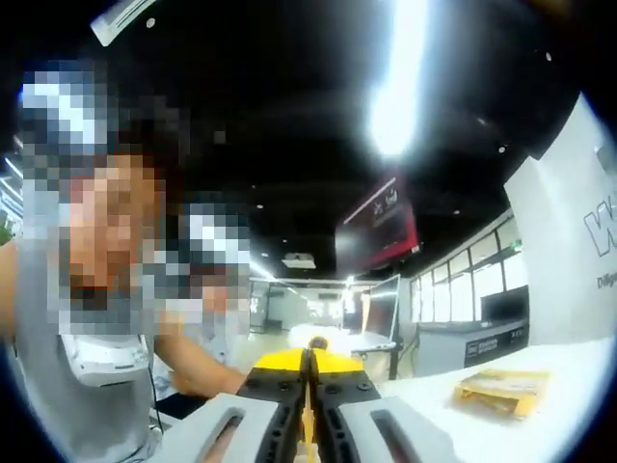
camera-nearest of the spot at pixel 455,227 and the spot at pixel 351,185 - the spot at pixel 351,185
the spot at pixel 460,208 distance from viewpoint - 2.5 m
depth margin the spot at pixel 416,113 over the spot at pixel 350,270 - 0.5 m
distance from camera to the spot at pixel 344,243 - 1.0 m
